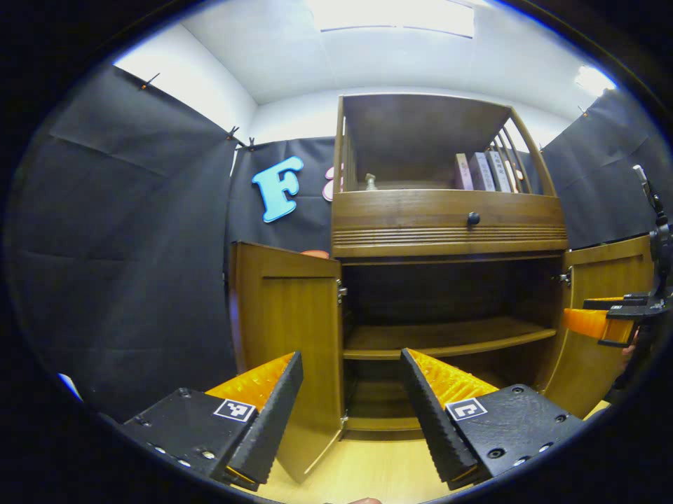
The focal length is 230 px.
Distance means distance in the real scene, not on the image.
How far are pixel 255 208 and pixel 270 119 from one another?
112.7 centimetres

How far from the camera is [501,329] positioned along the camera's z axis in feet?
1.453

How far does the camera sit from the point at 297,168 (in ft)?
3.202

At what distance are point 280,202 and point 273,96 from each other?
5.043ft

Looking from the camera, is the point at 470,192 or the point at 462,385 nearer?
the point at 462,385

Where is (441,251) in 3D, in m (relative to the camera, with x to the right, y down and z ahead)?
(0.192, -0.001, 0.379)

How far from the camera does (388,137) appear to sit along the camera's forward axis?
70.7cm

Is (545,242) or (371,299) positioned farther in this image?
(371,299)

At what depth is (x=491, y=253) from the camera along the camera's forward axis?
1.199 ft

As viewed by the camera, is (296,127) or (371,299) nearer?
(371,299)

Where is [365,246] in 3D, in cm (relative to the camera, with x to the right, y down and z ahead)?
(5.3, -1.1, 41.0)

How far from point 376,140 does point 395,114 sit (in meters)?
0.157

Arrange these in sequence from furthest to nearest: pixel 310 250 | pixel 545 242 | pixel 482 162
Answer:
pixel 310 250, pixel 482 162, pixel 545 242

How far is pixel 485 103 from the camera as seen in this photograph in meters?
0.447

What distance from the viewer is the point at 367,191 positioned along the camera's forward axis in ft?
1.423

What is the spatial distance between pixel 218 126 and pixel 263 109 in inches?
40.54

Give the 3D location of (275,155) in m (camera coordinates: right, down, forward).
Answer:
(-0.315, -0.547, 1.008)

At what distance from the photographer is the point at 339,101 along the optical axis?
1.703ft

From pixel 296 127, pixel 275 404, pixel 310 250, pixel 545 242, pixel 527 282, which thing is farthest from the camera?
pixel 296 127

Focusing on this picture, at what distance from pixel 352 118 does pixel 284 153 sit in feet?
1.642

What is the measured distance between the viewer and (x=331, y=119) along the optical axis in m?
1.362

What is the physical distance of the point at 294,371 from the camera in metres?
0.124

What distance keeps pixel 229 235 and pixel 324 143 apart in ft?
2.266
